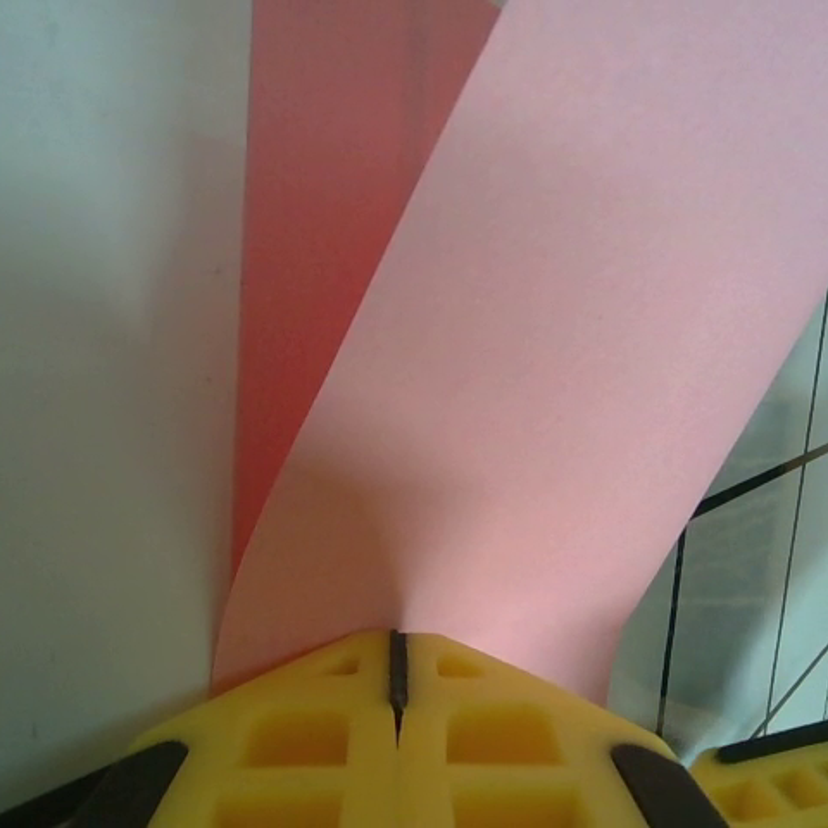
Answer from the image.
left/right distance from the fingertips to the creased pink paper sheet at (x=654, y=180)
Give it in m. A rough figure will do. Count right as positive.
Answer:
+0.04
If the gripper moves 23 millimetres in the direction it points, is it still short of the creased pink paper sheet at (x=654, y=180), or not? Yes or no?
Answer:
Yes
